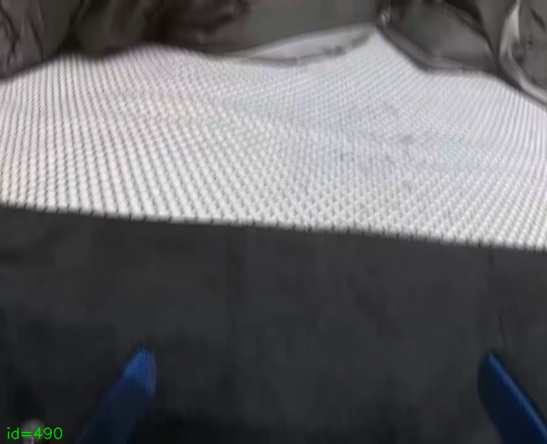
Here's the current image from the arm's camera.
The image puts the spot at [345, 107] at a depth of 37.9 centimeters.
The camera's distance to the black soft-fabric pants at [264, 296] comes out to 19.1 centimeters.
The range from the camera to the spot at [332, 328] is 18.2 centimeters.
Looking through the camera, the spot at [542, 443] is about 5.9 centimeters away.
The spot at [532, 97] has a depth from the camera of 51.9 centimeters.
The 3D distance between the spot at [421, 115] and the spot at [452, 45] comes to 22.1 centimeters.
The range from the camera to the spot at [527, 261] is 23.0 centimeters.
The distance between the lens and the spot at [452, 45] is 50.3 centimeters.
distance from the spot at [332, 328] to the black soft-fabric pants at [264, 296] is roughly 3.8 centimeters
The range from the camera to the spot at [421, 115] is 39.3 centimeters.
